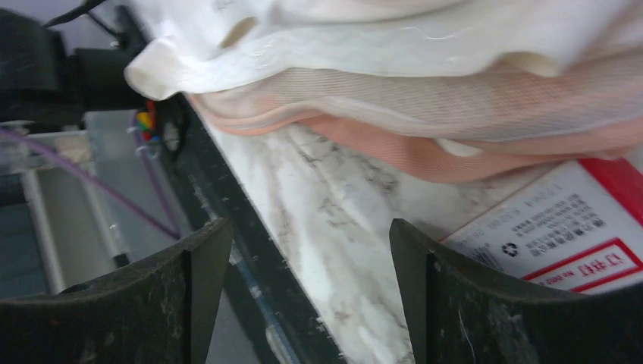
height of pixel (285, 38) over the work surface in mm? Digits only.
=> 36
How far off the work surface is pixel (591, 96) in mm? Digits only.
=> 40
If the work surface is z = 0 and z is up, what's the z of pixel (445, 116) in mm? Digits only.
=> 35
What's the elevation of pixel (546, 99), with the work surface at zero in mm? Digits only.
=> 40
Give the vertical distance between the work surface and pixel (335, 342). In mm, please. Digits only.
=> 0
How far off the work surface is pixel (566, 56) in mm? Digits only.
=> 45
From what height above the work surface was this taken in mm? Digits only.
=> 128
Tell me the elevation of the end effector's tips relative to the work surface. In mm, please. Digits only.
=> 37
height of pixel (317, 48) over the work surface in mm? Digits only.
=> 32
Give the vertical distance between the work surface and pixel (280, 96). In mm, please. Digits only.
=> 28
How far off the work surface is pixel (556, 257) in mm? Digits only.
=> 18
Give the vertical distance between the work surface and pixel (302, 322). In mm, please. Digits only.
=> 0
